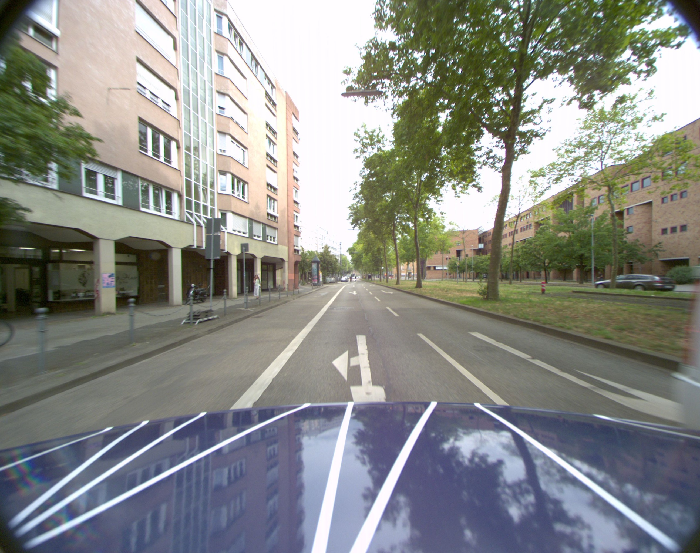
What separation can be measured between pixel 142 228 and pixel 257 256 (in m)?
9.11

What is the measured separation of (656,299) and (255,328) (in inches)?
756

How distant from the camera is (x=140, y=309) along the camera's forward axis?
1282 centimetres

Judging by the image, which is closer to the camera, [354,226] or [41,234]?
[41,234]

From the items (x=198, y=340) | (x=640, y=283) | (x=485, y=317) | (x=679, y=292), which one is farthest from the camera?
(x=640, y=283)

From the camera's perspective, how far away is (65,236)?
9.36 m

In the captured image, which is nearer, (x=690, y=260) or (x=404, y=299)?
(x=404, y=299)

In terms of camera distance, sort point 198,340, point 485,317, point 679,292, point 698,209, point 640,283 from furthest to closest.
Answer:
1. point 698,209
2. point 640,283
3. point 679,292
4. point 485,317
5. point 198,340

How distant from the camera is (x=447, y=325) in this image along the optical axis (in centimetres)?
785

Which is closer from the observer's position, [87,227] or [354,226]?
[87,227]

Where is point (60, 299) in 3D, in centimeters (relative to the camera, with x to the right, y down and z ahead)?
(-1563, 107, 1323)

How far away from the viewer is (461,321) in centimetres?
846

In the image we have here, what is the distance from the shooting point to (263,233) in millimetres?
21293

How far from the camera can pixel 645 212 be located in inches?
1488

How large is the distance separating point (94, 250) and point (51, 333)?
5.88 meters

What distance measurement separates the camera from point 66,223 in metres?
8.78

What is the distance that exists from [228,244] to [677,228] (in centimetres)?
5457

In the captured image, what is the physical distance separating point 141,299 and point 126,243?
3169 millimetres

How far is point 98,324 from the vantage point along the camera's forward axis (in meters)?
8.79

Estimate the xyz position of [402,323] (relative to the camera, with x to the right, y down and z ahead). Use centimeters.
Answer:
(175, 151, 835)

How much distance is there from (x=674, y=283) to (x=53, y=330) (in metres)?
32.2

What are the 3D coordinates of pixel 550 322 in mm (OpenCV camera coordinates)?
(5727, 1232, 7066)

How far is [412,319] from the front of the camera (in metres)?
9.34
